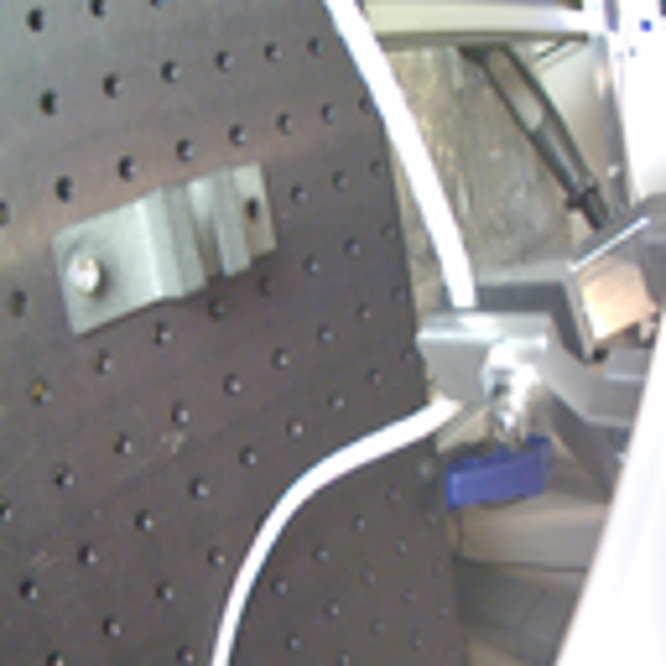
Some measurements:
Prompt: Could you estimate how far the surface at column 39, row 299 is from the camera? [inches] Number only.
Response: 7.0

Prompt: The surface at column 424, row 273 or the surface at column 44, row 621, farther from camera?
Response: surface at column 424, row 273

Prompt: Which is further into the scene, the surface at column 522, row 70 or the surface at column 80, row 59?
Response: surface at column 522, row 70

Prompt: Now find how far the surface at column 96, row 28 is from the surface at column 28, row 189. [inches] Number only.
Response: 2.1

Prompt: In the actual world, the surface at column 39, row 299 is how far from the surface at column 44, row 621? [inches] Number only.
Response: 3.5

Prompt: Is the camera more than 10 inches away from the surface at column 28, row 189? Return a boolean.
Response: False

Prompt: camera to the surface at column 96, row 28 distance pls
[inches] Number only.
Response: 7.3

